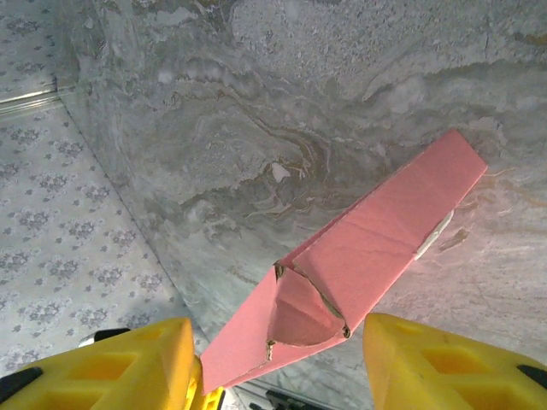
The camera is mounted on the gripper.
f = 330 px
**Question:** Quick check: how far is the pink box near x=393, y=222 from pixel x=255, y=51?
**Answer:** Estimated: 18.4 cm.

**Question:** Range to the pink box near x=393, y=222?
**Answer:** Depth: 12.7 cm.

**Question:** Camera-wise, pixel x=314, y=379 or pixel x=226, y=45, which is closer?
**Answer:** Pixel x=226, y=45 is closer to the camera.

